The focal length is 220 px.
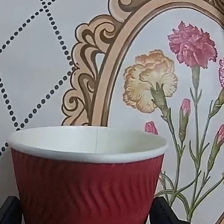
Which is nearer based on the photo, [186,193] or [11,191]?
[11,191]

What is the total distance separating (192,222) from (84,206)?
0.451ft

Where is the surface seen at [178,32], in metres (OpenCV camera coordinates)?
(0.060, -0.072, 0.179)

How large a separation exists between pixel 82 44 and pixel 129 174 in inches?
4.70

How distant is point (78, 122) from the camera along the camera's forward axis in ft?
0.525

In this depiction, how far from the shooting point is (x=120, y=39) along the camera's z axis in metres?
0.170

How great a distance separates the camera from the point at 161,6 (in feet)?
0.586

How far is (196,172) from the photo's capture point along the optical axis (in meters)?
0.171

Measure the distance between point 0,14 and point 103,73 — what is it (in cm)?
10.4

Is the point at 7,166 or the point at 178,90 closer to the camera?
the point at 7,166

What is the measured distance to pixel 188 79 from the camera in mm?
176

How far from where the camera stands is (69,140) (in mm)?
153

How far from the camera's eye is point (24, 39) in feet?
0.522

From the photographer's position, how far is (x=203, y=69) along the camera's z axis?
179 millimetres

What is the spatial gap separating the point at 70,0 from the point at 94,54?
5.5cm

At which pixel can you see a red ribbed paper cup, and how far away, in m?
(87, 214), 0.077 m

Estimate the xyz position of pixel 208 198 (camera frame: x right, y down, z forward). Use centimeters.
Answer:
(8.8, 7.3, 17.1)
